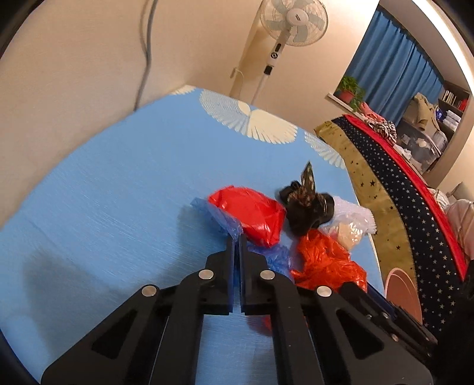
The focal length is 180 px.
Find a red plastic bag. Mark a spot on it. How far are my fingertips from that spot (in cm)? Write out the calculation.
Where the fingertips would meet: pixel (236, 241), depth ≈ 13.1 cm
Red plastic bag: pixel (260, 215), depth ≈ 15.9 cm
Forward = object depth - fingertip depth = 15.9 - 13.1 = 2.8 cm
Right of the fingertips ≈ 2.1 cm
Down from the fingertips ≈ -1.5 cm
Straight-line distance = √(forward² + right² + down²) = √(2.8² + 2.1² + (-1.5)²) = 3.8 cm
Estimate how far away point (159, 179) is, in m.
0.189
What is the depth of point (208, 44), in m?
0.419
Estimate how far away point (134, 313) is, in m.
0.052
